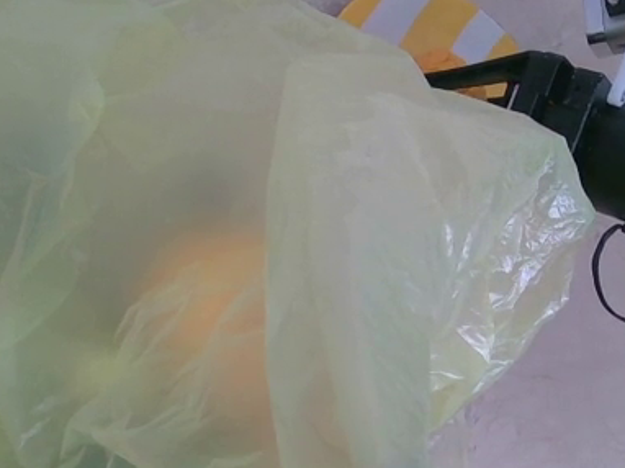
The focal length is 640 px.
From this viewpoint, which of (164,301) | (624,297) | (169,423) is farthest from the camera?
(624,297)

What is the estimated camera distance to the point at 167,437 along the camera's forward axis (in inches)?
9.48

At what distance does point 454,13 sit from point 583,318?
0.255 meters

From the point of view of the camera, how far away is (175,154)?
29.5 cm

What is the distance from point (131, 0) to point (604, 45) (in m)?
0.237

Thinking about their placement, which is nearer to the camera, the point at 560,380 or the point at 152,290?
the point at 152,290

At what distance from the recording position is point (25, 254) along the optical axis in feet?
0.886

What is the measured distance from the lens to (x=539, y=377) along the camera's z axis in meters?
0.442

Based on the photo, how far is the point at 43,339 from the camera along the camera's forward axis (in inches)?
10.26

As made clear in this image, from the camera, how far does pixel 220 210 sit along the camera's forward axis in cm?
29.1

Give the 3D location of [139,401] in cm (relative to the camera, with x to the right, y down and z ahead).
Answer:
(-6.6, 6.5, 25.1)

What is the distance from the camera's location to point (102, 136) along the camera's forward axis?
0.292m

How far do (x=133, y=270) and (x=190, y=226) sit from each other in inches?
1.21

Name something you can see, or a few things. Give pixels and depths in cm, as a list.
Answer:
- plastic bag (192, 298): 27.1 cm

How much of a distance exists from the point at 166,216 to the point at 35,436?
102 millimetres

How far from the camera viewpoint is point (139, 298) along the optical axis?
0.909 ft

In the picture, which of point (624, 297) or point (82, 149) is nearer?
point (82, 149)

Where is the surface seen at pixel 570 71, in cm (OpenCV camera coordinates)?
(12.3, -7.8, 29.7)
